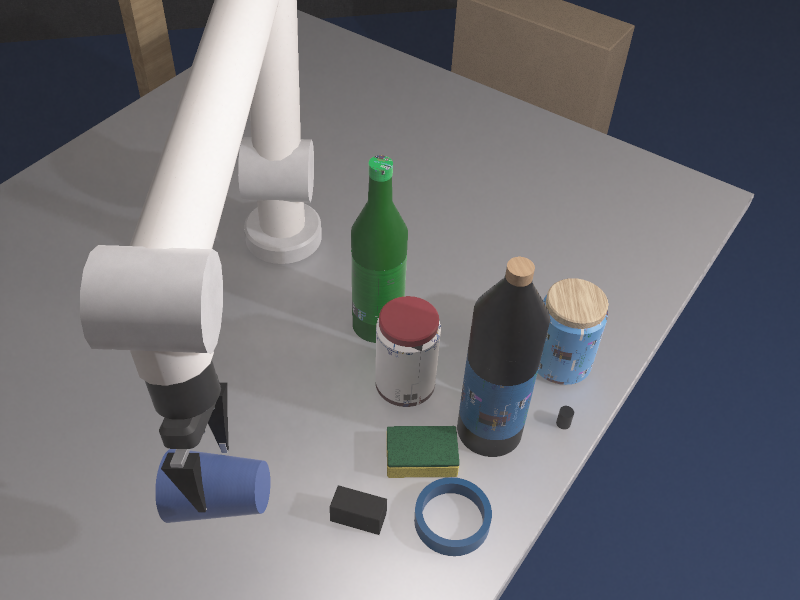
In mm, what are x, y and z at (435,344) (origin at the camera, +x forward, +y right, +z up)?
(1090, 45, -57)

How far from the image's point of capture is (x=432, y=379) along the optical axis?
1.15 m

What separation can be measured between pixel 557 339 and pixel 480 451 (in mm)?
180

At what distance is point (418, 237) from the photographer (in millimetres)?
1397

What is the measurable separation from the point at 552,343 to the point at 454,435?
184mm

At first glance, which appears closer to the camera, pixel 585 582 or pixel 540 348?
pixel 540 348

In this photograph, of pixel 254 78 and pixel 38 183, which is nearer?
pixel 254 78

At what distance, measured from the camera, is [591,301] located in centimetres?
112.7

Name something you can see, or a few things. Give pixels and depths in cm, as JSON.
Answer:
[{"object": "box", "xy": [358, 510], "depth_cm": 101.9}, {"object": "bottle", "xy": [502, 362], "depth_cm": 97.3}]

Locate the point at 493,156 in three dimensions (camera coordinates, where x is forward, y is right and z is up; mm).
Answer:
(1548, 170, 261)

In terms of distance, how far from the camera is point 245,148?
1.24 m

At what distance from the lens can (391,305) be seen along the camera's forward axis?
110.0cm

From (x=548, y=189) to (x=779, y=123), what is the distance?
1.97 metres

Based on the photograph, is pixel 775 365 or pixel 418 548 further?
pixel 775 365

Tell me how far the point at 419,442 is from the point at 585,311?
10.86 inches

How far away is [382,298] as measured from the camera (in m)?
1.17

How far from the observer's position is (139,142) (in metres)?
1.54

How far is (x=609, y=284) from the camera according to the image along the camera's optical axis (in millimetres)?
1338
